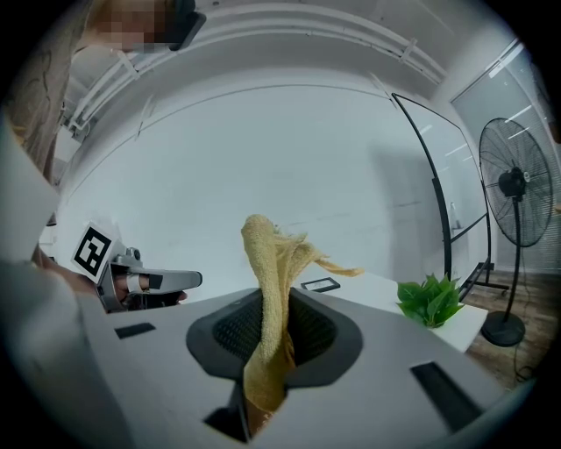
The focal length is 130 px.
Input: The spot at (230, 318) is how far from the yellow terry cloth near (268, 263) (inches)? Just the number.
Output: 2.0
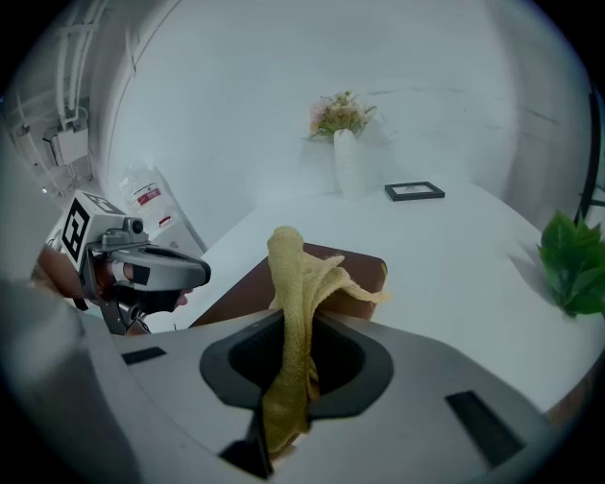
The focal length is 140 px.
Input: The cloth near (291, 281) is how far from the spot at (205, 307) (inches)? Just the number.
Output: 9.4
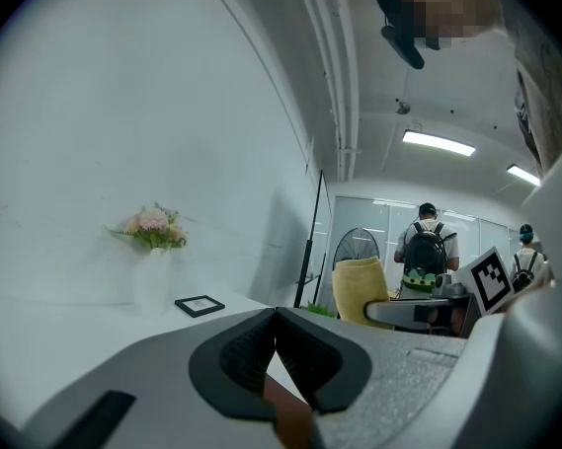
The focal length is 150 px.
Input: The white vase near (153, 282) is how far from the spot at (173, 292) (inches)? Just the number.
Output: 7.3
